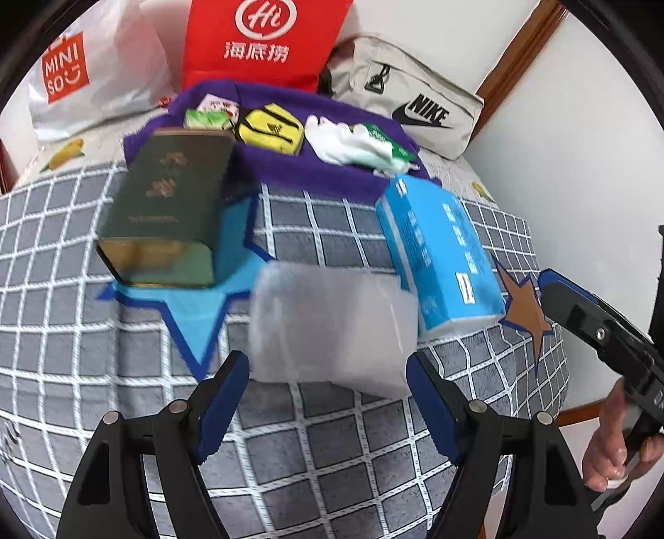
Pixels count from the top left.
- please estimate depth for pixel <266, 338>
A: 2.4in
B: 4.0in
C: 11.3in
D: 6.7in
- D: 6.7in
- Does pixel <135, 327> lie farther from the camera than pixel <506, 402>?
A: Yes
B: No
- B: No
- Between pixel <162, 257> and pixel <410, 194>, which is nearer the lens?
A: pixel <162, 257>
B: pixel <410, 194>
- A: pixel <162, 257>
- From this vantage point, how far off is pixel <304, 76>?
A: 52.7in
B: 25.0in
C: 5.6in
D: 11.8in
- D: 11.8in
- Estimate the distance that separates pixel <304, 76> and pixel <266, 338>.
A: 15.5in
B: 26.3in
- A: 15.5in
- Find the depth of pixel <123, 357>.
A: 1.4in
B: 2.1in
C: 3.2in
D: 5.0in
- D: 5.0in
